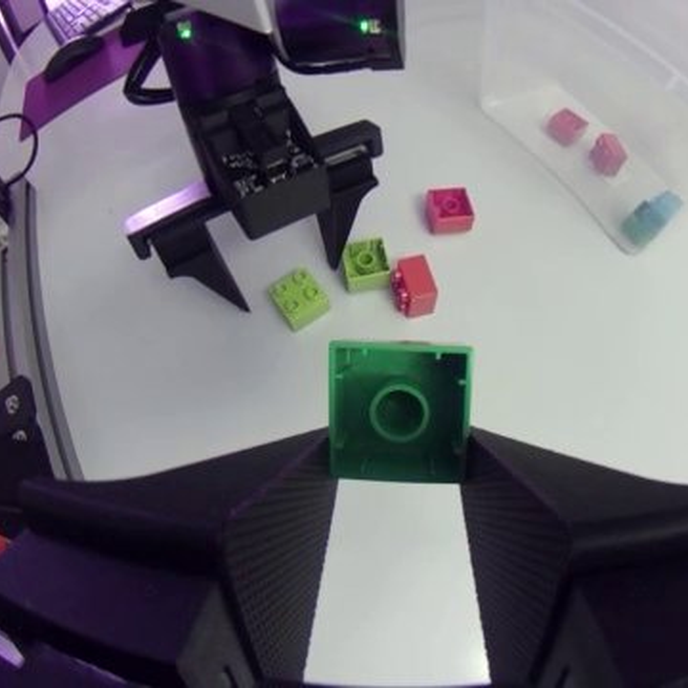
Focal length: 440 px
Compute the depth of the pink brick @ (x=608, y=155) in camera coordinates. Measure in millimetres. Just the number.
305
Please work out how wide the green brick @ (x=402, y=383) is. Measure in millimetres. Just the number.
32
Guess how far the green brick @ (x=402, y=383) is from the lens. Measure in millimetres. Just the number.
95
